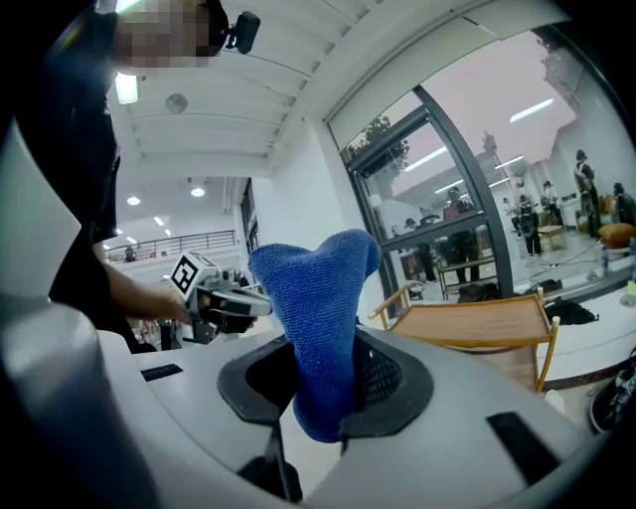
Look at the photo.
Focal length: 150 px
Input: Give the depth of the blue cloth at (x=313, y=309) relative to the camera. Tell me briefly.
Output: Depth: 0.08 m.
Input: Point (x=227, y=234) is how far from the camera? Tell me briefly.
Output: Roughly 5.72 m from the viewpoint.
Input: What's the depth to point (x=193, y=212)? Tell me briefly.
Output: It's 4.62 m away.
Input: What distance separates point (x=314, y=193) from the camera? Tell me briefly.
Output: It's about 1.41 m away.
Input: Point (x=350, y=150) and point (x=282, y=216): which is further from the camera? Tell me briefly.
Output: Point (x=282, y=216) lies farther out.
